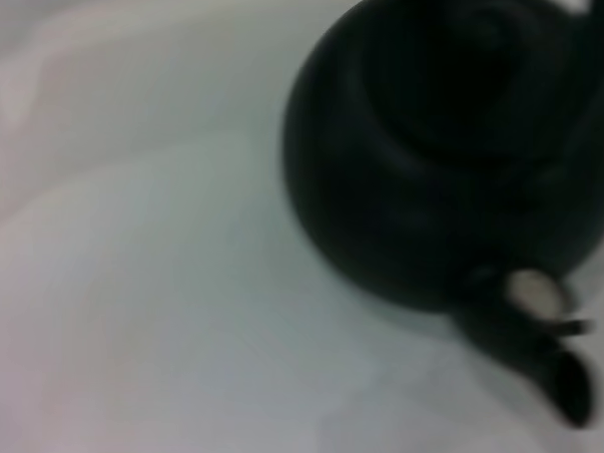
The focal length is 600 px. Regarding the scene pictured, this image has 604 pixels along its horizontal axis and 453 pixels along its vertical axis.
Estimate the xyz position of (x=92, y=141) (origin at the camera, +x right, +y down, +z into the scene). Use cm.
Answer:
(-10.1, -4.1, 29.4)

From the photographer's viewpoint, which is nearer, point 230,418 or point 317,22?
point 230,418

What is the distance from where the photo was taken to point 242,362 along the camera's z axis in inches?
9.85

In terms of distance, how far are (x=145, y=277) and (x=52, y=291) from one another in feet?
0.13

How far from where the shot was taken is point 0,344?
253 mm

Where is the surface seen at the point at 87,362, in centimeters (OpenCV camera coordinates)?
(-8.7, 5.5, 25.0)

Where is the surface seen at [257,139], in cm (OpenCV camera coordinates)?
(-2.1, -4.2, 29.6)

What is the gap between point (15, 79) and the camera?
309mm

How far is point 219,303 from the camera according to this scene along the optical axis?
26.1cm

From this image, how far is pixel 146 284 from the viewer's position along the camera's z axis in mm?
265

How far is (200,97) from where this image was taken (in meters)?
0.31

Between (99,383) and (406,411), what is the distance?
123mm

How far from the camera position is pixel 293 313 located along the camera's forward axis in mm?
260

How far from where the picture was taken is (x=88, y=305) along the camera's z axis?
0.854 feet

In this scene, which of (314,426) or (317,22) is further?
(317,22)

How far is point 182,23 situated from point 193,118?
61 millimetres

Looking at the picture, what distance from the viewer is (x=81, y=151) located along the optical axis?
0.29 m

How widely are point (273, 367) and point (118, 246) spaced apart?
0.291 ft

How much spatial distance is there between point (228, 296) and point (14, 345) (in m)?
0.09

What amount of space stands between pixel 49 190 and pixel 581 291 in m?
0.24
